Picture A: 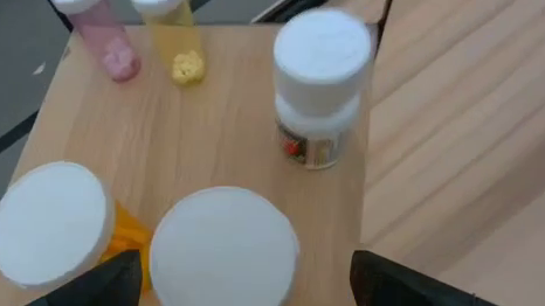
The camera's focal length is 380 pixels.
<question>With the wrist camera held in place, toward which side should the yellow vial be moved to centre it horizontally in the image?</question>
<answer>right</answer>
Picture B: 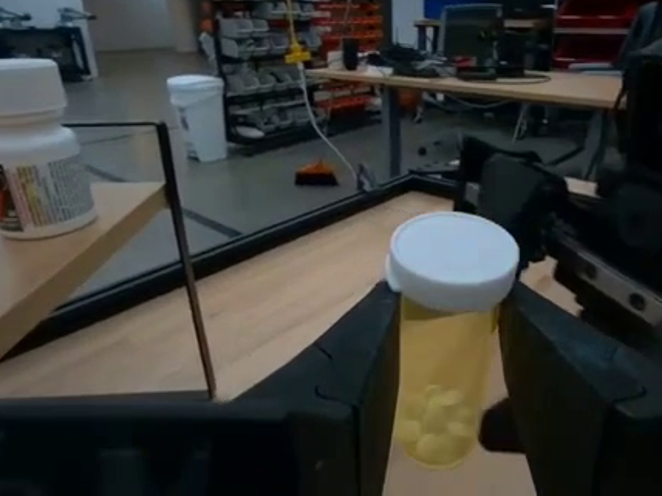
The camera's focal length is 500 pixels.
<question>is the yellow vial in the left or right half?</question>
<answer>right</answer>
